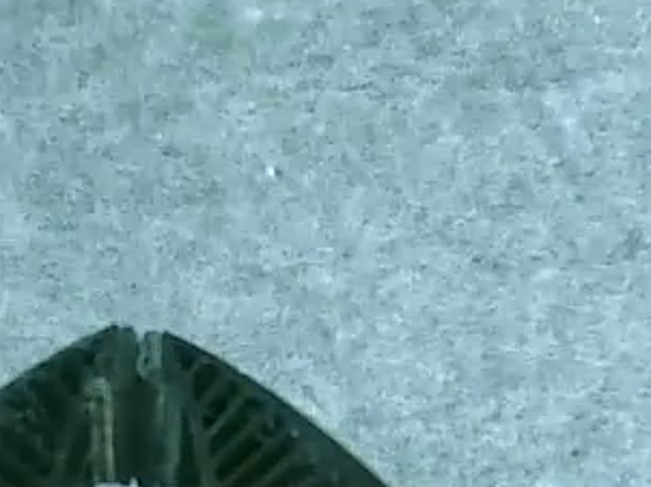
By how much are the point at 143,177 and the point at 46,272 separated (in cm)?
3.3

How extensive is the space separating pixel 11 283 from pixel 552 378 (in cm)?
13.0

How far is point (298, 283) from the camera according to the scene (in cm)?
22.8

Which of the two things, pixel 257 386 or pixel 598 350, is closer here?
pixel 257 386

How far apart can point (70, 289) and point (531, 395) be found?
0.113 meters

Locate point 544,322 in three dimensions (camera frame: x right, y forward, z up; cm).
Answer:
(5.1, 23.7, -1.8)

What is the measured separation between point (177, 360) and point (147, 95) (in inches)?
4.08

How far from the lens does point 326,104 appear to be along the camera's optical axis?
0.707 ft

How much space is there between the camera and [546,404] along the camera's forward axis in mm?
244

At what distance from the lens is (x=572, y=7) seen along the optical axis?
0.213 meters

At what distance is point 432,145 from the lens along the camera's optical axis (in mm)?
220

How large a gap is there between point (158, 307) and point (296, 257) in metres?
0.035

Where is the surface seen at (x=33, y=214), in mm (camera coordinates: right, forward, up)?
(-67, 218, 6)

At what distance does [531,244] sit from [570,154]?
0.074 feet

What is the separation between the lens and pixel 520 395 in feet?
0.796

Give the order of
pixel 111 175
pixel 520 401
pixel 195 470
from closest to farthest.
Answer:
pixel 195 470
pixel 111 175
pixel 520 401

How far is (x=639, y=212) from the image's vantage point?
23.0 centimetres

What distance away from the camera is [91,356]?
0.394 ft

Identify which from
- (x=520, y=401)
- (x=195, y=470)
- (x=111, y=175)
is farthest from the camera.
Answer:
(x=520, y=401)

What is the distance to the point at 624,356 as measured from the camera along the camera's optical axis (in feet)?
0.791

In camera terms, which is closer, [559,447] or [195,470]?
[195,470]

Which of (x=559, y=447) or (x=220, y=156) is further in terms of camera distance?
(x=559, y=447)

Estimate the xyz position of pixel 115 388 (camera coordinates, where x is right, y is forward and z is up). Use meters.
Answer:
(-0.025, 0.115, -0.017)
